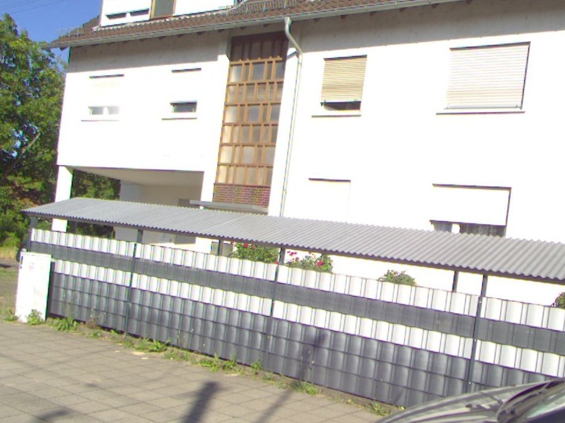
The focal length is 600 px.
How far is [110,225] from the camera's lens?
9.04 m

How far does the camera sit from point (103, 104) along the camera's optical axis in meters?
19.9

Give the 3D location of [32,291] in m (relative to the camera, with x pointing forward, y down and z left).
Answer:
(9.40, 1.16, 3.59)

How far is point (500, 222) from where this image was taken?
1137 centimetres

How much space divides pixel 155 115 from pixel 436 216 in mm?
9298

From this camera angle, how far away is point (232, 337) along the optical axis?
24.2 ft

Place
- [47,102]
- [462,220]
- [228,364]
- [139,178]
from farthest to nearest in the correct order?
1. [47,102]
2. [139,178]
3. [462,220]
4. [228,364]

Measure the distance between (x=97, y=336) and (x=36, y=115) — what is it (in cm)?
2580

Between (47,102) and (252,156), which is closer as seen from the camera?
(252,156)

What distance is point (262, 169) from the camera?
16008 millimetres

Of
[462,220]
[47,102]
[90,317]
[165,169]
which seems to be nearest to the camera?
[90,317]

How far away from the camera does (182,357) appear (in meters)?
7.69

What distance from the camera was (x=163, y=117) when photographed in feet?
59.0

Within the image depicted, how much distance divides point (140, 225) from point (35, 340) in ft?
6.50

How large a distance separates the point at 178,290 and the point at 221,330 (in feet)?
3.07

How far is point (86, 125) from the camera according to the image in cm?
2015

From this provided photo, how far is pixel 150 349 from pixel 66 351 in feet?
3.20

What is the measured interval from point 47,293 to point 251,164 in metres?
8.25

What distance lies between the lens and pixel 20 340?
8401 millimetres

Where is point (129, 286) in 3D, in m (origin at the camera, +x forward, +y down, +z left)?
(8.71, 1.02, 2.08)

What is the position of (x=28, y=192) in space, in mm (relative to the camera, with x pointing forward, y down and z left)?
(63368, -1377, 24052)

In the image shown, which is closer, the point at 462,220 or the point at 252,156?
the point at 462,220

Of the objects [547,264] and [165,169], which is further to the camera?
[165,169]
